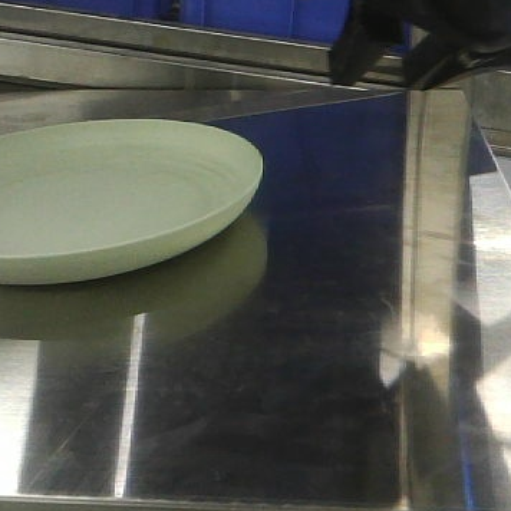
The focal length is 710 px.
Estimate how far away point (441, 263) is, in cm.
39.1
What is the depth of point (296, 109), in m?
0.806
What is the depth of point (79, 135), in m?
0.536
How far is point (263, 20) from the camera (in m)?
0.802
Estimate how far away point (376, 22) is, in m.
0.318
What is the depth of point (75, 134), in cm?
53.5
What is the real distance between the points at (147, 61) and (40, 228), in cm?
38.7
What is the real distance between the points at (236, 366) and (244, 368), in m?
0.005
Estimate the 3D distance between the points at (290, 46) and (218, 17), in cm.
9.5
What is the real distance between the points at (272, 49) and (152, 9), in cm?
19.2
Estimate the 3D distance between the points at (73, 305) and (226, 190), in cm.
14.1
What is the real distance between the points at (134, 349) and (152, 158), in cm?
20.0
